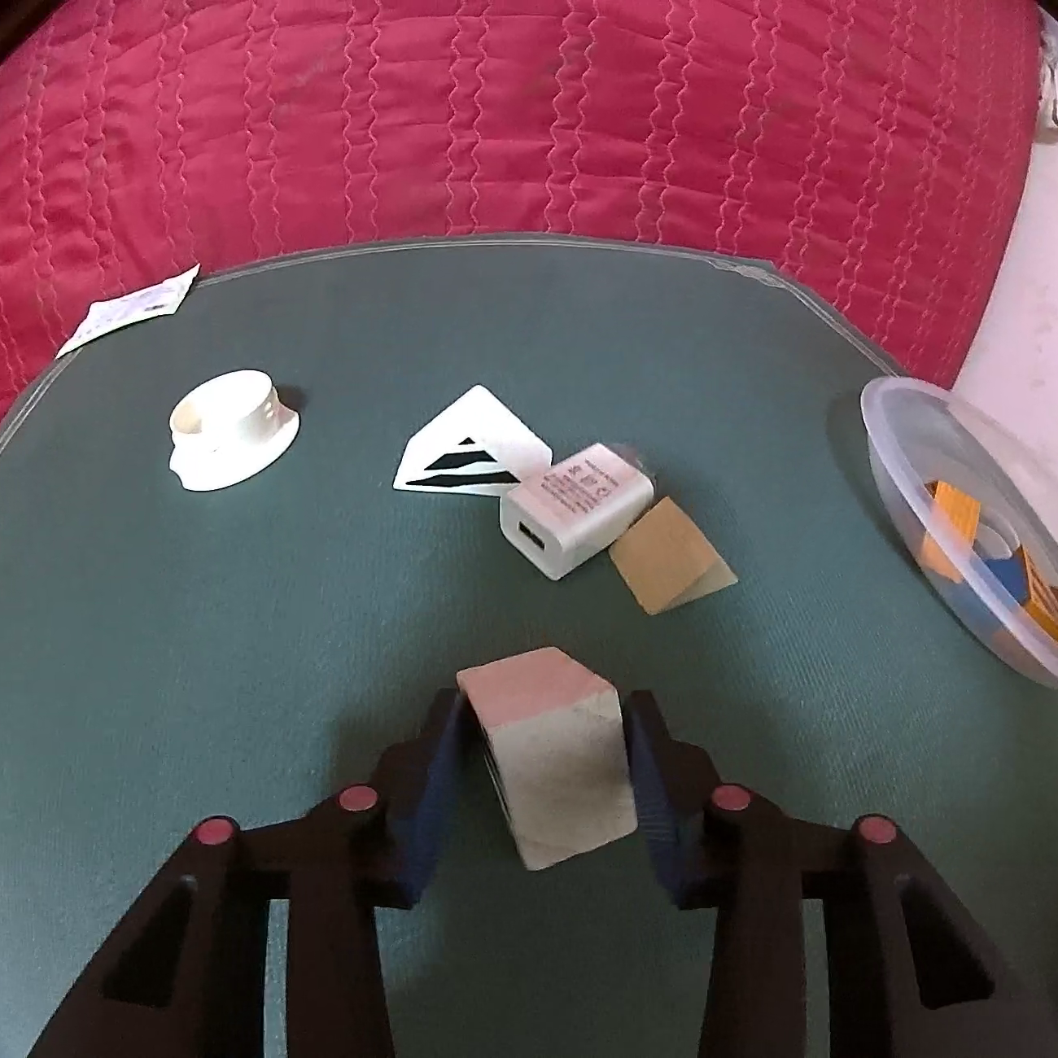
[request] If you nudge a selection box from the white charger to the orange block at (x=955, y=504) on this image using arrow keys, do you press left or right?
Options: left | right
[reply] right
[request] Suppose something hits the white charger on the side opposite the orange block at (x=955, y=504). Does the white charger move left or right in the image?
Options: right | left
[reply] right
